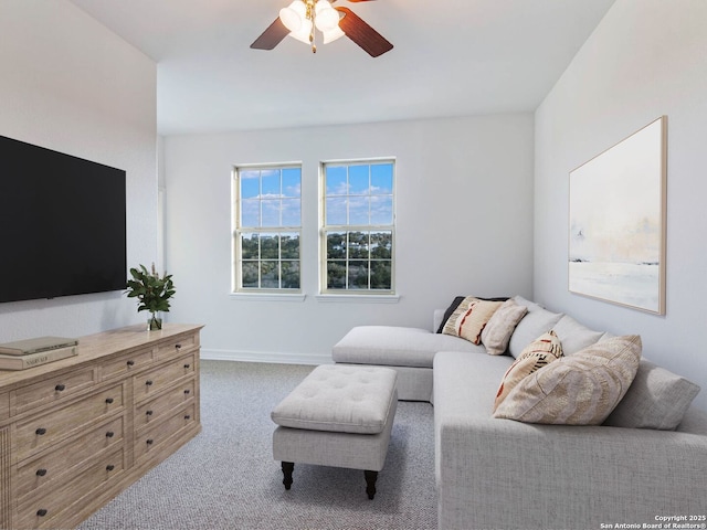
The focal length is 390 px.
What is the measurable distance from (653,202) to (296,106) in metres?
3.10

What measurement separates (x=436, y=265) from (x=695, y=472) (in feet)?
10.2

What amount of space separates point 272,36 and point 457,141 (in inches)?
102

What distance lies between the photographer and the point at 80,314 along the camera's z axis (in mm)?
2357

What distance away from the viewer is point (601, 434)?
4.33 feet

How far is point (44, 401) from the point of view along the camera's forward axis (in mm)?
1643

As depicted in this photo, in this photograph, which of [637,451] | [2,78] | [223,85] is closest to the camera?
[637,451]

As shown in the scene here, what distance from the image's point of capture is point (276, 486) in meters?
2.06

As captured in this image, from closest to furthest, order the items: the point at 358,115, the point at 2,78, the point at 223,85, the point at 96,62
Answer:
1. the point at 2,78
2. the point at 96,62
3. the point at 223,85
4. the point at 358,115

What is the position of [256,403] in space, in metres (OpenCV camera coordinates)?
(-0.81, 1.17, 3.25)

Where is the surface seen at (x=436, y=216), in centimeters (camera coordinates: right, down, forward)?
(92, -53, 425)

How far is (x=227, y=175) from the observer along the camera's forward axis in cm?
468

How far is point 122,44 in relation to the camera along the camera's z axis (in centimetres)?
265

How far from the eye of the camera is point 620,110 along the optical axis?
220 cm

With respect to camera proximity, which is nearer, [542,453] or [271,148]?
[542,453]

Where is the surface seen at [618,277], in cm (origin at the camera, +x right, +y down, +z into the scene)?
(150, 7, 219)

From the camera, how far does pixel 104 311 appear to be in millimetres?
2539

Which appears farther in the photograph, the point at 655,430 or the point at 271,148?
the point at 271,148

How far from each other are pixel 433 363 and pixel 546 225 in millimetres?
1754

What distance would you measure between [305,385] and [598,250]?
2.01m

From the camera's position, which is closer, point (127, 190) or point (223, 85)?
point (127, 190)

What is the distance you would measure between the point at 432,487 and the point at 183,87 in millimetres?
3608

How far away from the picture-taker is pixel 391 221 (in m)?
4.45
